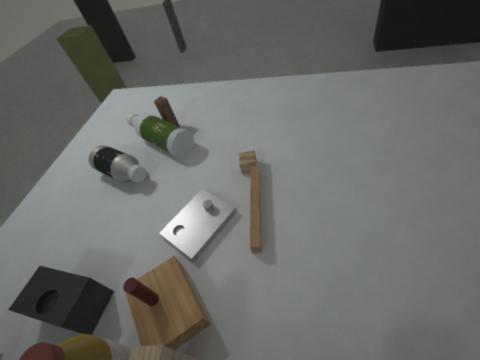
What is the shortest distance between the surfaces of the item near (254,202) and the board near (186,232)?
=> 2.5 cm
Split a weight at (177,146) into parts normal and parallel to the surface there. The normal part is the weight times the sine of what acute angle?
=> 0 deg
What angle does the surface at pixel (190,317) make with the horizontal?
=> 0 deg
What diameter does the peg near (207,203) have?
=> 1.5 cm
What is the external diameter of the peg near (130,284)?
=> 1.6 cm
